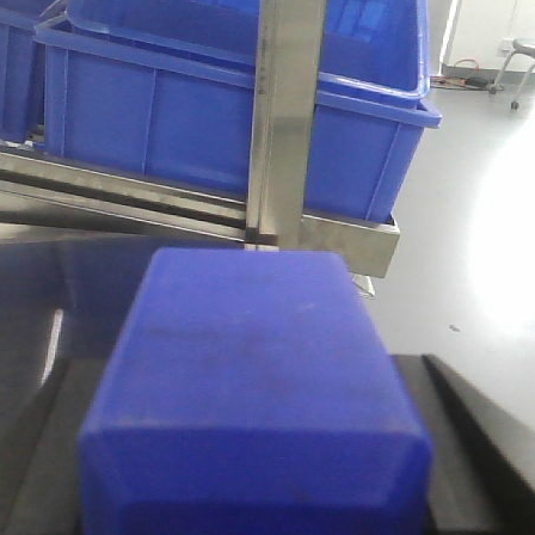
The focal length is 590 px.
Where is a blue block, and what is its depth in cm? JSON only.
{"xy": [252, 417], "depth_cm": 7.2}
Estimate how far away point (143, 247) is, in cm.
66.1
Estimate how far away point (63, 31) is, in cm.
67.9
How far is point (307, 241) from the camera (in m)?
0.736
